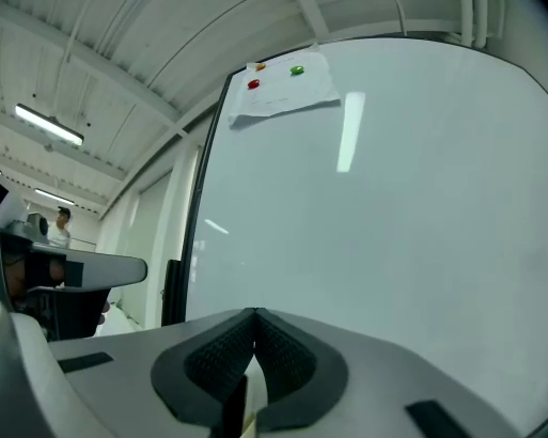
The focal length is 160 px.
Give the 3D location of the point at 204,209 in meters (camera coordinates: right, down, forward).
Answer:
(-0.104, -0.014, 0.230)

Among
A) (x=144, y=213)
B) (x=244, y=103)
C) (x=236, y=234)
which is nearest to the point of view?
(x=236, y=234)

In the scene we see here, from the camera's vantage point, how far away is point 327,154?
0.629 ft

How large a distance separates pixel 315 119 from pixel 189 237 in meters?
0.26

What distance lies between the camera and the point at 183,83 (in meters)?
1.26

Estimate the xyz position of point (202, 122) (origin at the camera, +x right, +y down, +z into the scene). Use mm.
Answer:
(-796, -1124, 1601)

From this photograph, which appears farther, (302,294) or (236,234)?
(236,234)

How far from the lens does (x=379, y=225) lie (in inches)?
5.75

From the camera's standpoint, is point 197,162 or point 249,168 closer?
point 249,168

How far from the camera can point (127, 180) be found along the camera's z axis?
237.3 cm

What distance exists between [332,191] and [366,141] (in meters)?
0.08

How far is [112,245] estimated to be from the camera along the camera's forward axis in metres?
2.28

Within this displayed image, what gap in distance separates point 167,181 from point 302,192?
257.7 cm

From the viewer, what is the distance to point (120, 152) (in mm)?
1917

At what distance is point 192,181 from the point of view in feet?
5.39

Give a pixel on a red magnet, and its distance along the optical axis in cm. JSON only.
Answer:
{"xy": [253, 84], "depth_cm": 31.9}

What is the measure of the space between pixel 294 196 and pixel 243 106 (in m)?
0.25

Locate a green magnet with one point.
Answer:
(297, 69)

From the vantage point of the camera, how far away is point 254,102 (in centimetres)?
28.9
